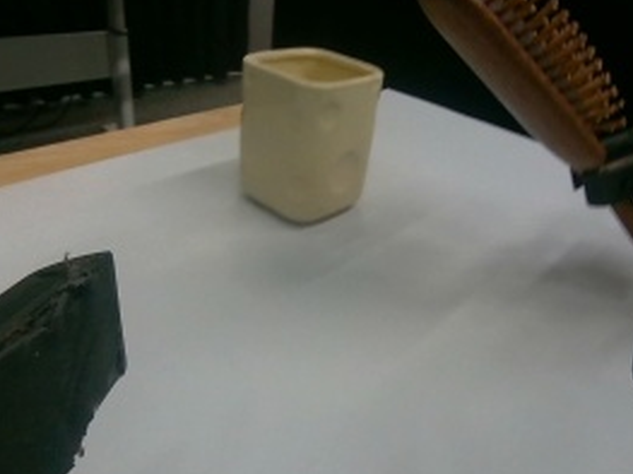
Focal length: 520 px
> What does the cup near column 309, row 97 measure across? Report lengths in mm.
A grasp on the cup near column 309, row 97 requires a jaw opening of about 97 mm.
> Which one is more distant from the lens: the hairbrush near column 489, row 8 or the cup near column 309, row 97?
Between the cup near column 309, row 97 and the hairbrush near column 489, row 8, the one that lies farther from the camera is the cup.
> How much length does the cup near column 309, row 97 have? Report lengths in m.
The real-world length of the cup near column 309, row 97 comes to approximately 0.140 m.
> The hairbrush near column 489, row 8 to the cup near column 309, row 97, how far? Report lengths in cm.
The distance separating the hairbrush near column 489, row 8 and the cup near column 309, row 97 is roughly 12.8 cm.
